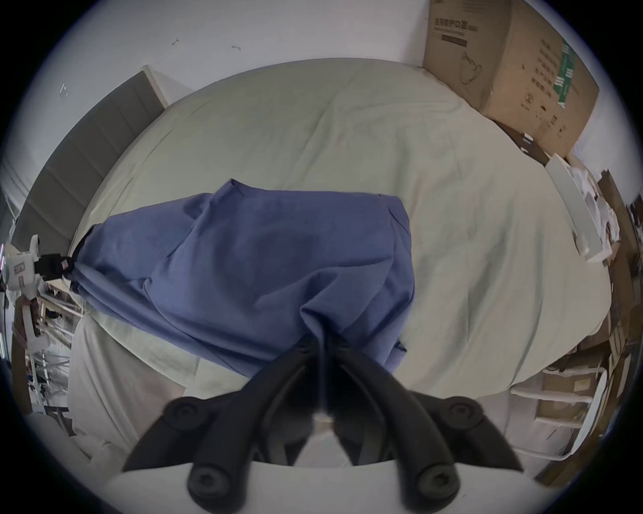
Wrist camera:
Of point 372,290 and point 198,148, which is a longer way from the camera?
point 198,148
From point 198,148, how far is point 393,272 (centimetres)? Number only.
39.3
What distance separates point 409,198 from the camera (centimetres)? Number only.
18.5
How far apart, point to point, are point 409,198 and point 281,298 (centimetres)? Number only.
16.3
Depth reading at point 393,272 (centimetres)? Number only.
14.2
In this photo, does point 281,298 lie less than 19 cm from the point the shot was taken from? Yes or no?
yes
